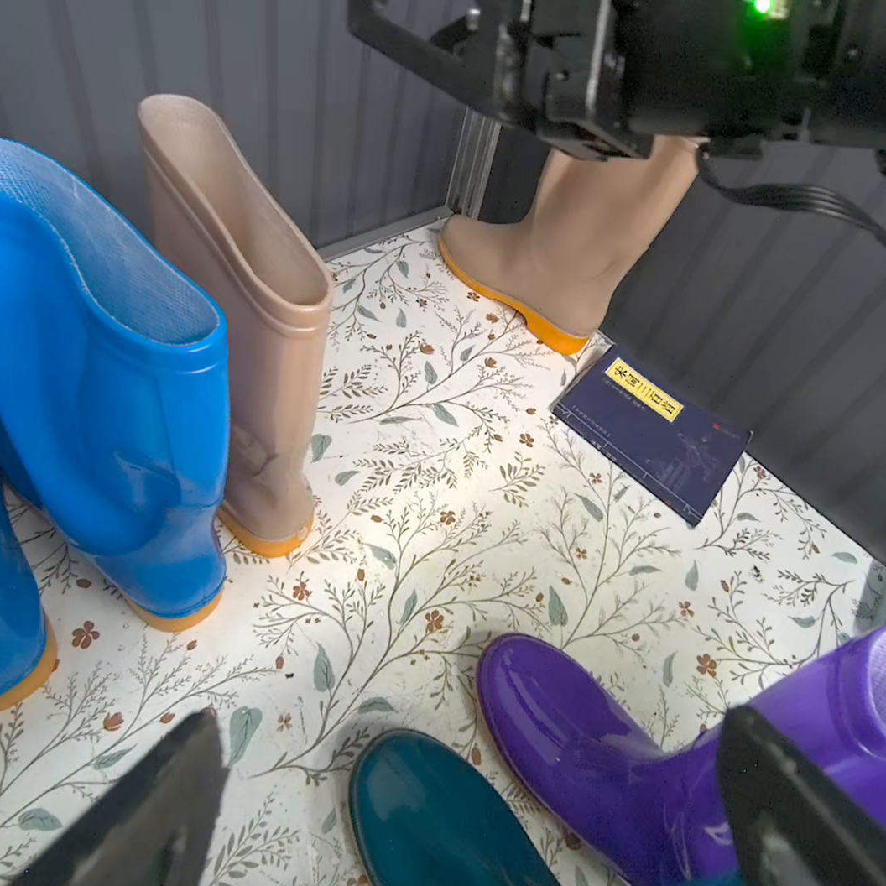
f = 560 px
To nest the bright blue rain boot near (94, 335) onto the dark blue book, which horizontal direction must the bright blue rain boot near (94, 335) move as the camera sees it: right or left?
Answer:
right
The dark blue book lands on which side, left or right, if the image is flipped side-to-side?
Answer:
left
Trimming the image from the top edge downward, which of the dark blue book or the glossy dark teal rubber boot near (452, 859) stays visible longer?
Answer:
the glossy dark teal rubber boot
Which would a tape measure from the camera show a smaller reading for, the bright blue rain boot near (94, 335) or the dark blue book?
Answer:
the bright blue rain boot
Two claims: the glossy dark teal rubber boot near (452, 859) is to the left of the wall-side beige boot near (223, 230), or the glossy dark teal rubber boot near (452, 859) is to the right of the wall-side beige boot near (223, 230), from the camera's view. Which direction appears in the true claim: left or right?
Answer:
right
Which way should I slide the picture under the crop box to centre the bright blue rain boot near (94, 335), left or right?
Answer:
right
